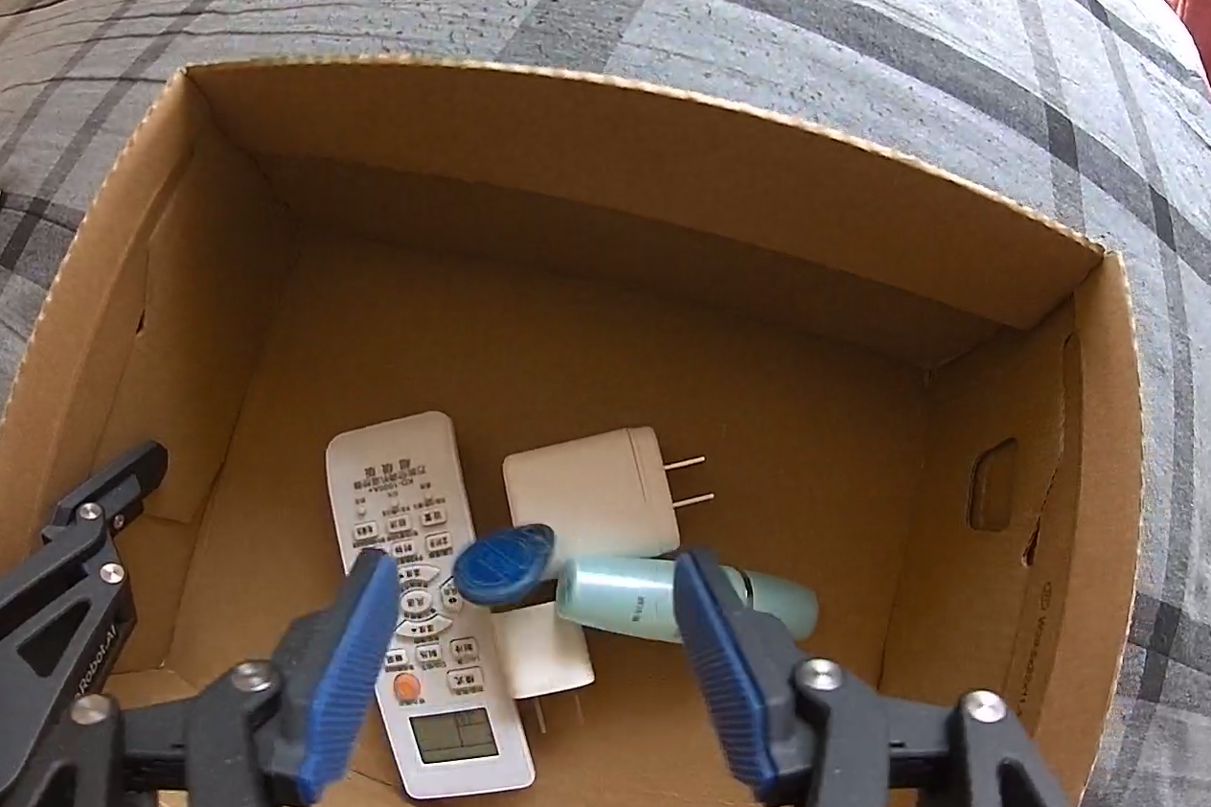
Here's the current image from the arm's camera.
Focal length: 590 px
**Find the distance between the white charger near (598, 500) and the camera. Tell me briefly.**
About 18.1 cm.

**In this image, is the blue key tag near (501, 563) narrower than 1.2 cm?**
no

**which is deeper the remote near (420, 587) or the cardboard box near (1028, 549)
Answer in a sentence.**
The remote is deeper.

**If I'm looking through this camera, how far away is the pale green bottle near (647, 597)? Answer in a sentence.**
The pale green bottle near (647, 597) sits about 16.3 cm away.

